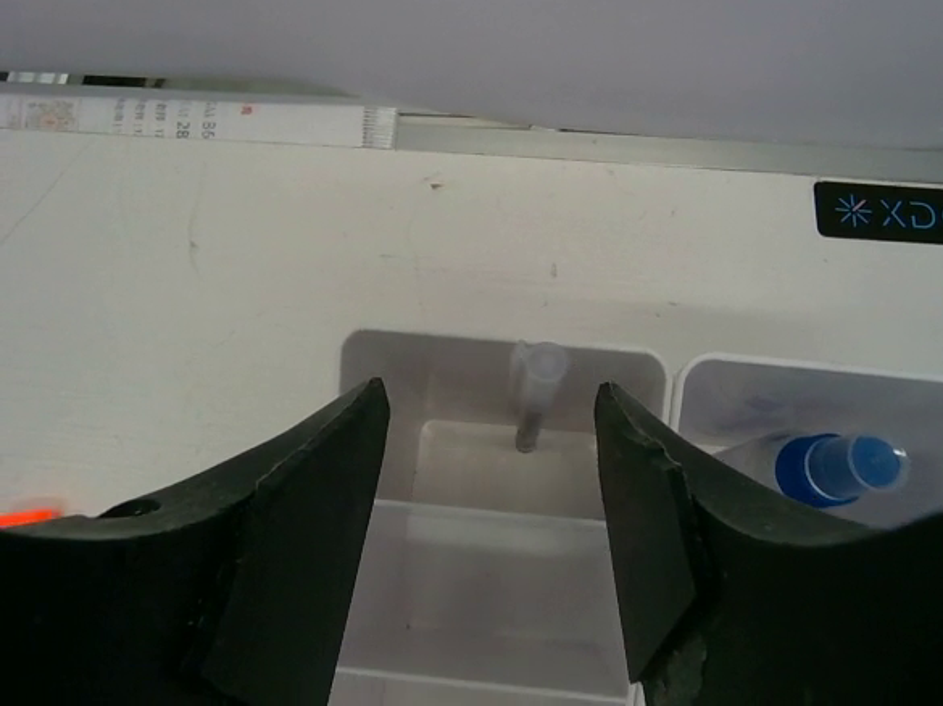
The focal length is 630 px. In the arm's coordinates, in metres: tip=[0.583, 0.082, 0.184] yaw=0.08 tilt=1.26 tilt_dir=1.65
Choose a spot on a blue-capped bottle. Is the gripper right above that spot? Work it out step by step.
Blue-capped bottle: pixel (826, 471)
Going straight down, the gripper lands at: (508, 484)
Gap right in the picture ≈ 0.096 m
Gap up in the picture ≈ -0.012 m, after correcting for the viewing angle (in raw pixels, the point is above the landing spot)
Picture right, in the arm's axes = (cos(yaw), sin(yaw)) = (cos(0.08), sin(0.08)) = (0.997, 0.080)
Picture up, in the arm's axes = (-sin(yaw), cos(yaw)) = (-0.080, 0.997)
Move = gap right · picture right + gap up · picture up = 0.096 · (0.997, 0.080) + (-0.012) · (-0.080, 0.997) = (0.097, -0.004) m
Target = tip + move = (0.583, 0.082) + (0.097, -0.004) = (0.680, 0.078) m
Length of the move = √(0.097² + (-0.004)²) = 0.097 m
Lined up (within 0.02 m)? 0.097 ≥ 0.02, so no
